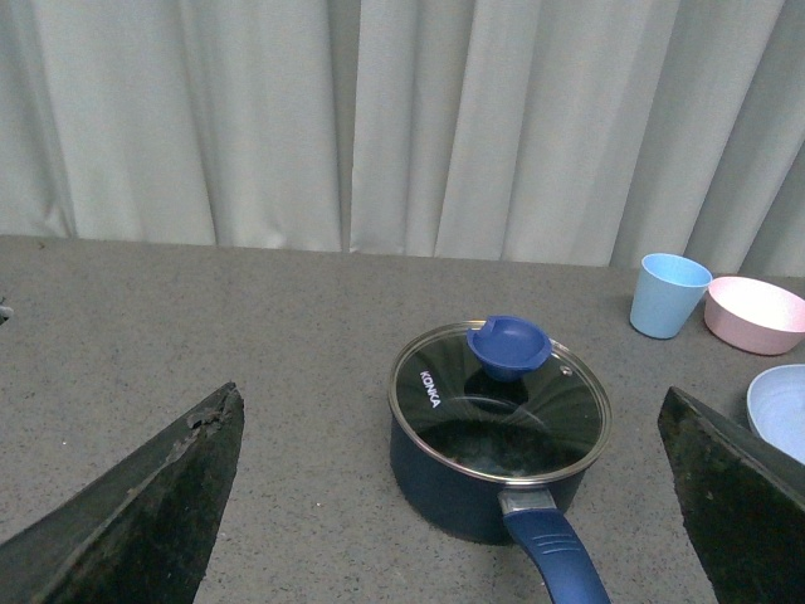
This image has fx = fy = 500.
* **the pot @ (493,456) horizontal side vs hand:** Right.
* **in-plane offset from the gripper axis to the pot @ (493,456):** Right 51 millimetres, down 182 millimetres.
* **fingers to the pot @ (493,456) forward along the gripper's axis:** 159 millimetres.
